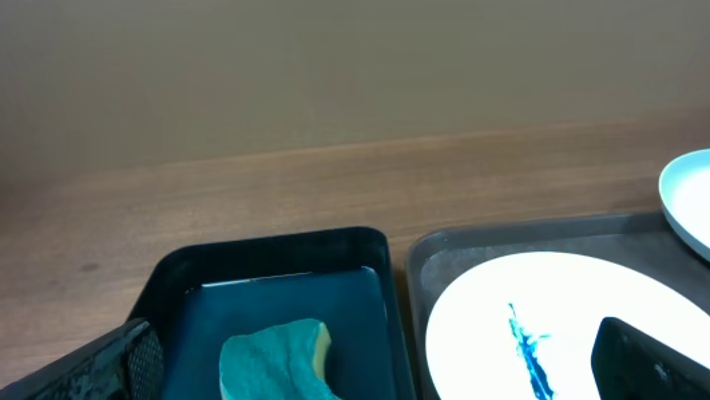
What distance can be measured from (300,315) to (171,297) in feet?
0.345

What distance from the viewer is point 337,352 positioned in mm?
305

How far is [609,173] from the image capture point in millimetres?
475

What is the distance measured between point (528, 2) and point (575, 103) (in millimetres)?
163

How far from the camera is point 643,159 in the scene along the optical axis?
1.620 feet

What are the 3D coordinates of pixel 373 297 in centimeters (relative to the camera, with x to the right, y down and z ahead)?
(1.5, 7.7, 34.6)

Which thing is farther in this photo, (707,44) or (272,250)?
(707,44)

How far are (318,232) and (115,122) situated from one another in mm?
392

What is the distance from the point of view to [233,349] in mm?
278

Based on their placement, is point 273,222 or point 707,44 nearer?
point 273,222

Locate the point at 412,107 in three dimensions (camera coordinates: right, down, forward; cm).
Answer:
(8.0, -12.7, 59.1)

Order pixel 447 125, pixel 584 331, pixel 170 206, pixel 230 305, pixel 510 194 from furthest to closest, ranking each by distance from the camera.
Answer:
pixel 447 125 → pixel 170 206 → pixel 510 194 → pixel 230 305 → pixel 584 331

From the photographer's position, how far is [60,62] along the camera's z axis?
55.0 cm

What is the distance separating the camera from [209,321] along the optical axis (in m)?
0.344

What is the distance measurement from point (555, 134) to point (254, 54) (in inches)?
16.21

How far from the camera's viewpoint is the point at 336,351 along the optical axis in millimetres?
306

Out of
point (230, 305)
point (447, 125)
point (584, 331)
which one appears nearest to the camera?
point (584, 331)

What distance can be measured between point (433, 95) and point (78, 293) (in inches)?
18.00

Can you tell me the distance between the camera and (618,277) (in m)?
0.308

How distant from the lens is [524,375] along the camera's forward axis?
0.270m

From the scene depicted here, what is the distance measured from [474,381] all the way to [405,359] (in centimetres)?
5.1

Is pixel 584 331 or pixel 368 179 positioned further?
pixel 368 179

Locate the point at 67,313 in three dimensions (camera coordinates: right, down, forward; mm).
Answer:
(-239, 94, 374)
